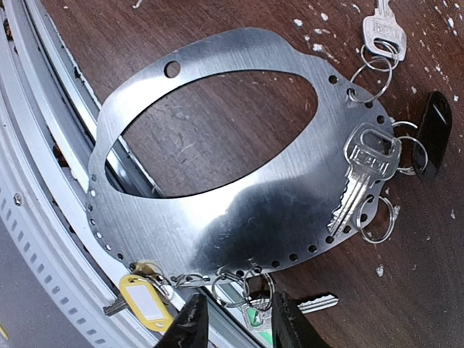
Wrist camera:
Question: If a scanner read this picture from top to bottom, which of the yellow tag @ (139, 293) or the silver key @ (380, 25) would get scanned last?
Answer: The yellow tag.

Question: Is a right pan the correct fix for the silver key @ (380, 25) being off-centre?
Answer: Yes.

Question: Suppose a pointer is wrongly resting on the silver key @ (380, 25) instead of the yellow tag @ (139, 293). To fix it, should it slide left or right in the picture?
Answer: Left.

